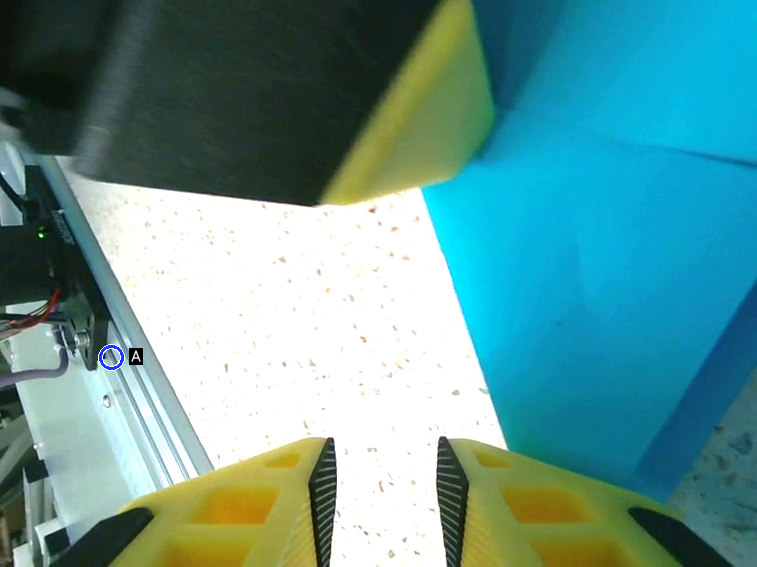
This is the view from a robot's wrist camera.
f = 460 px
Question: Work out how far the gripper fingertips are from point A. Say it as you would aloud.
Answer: thirty-three centimetres

